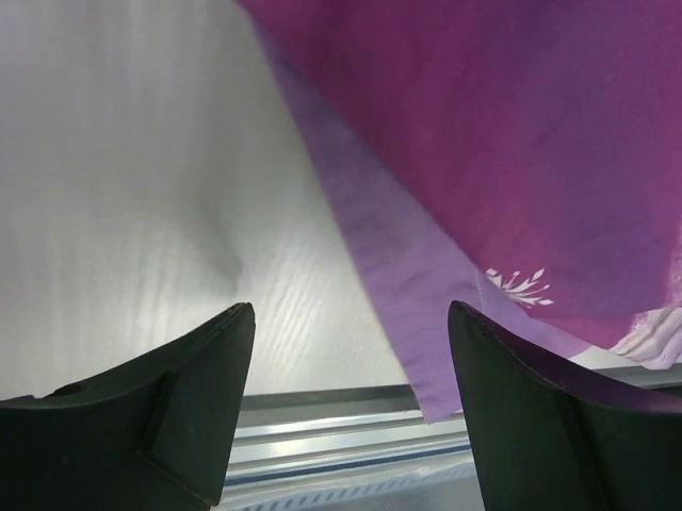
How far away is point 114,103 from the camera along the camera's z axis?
0.10m

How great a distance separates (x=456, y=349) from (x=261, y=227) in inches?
2.91

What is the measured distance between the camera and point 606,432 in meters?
0.06

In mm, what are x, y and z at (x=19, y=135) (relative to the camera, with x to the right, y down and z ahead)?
(-75, -28, 94)

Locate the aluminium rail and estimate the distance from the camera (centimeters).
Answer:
(321, 437), 25.1 centimeters

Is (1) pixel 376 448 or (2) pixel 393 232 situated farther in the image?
(1) pixel 376 448

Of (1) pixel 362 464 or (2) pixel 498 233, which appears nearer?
(2) pixel 498 233

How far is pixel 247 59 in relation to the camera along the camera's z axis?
3.81 inches

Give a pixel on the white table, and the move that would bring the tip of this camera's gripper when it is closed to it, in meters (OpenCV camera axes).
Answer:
(129,160), offset (-0.056, -0.043, -0.045)

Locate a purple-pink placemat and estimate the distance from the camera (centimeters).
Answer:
(512, 139), 12.5 centimeters

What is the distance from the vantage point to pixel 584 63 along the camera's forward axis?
0.11 metres

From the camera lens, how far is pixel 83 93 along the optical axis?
0.09 m

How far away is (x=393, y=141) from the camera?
0.382ft

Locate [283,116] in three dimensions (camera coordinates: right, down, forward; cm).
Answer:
(-1.6, -3.6, 10.8)

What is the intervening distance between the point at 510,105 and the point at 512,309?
0.352ft

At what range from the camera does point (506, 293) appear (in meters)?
0.17

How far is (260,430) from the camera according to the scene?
0.733 feet

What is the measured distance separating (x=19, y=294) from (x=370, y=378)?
15.1cm

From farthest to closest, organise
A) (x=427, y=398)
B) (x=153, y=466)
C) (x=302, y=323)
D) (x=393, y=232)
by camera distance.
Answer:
(x=427, y=398), (x=302, y=323), (x=393, y=232), (x=153, y=466)

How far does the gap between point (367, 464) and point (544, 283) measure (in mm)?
198
